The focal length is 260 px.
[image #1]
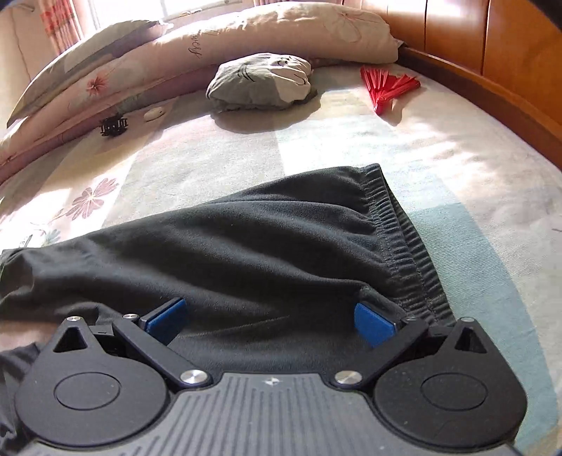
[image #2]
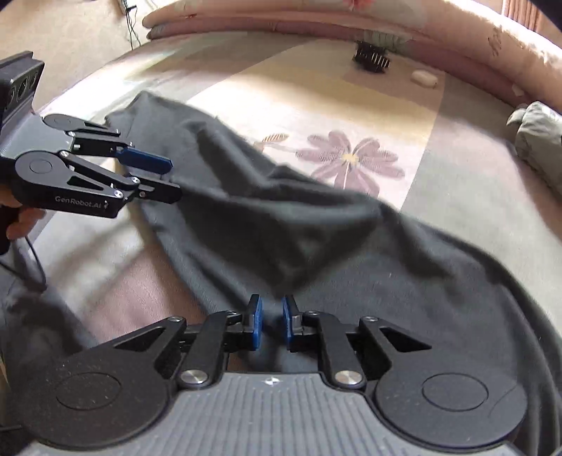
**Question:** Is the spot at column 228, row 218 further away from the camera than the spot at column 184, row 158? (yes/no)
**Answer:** No.

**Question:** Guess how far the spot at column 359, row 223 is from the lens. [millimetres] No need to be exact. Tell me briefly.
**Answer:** About 196 mm.

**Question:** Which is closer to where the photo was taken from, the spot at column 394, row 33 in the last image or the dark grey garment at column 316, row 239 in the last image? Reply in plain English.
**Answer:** The dark grey garment at column 316, row 239 in the last image, I think.

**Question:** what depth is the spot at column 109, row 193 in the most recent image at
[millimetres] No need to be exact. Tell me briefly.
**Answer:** 138 mm.

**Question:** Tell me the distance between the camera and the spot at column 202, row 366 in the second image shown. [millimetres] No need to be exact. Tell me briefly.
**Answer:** Maybe 62 mm.

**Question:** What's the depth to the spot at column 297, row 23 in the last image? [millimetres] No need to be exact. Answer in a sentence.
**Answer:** The camera is 540 mm from the spot at column 297, row 23 in the last image.

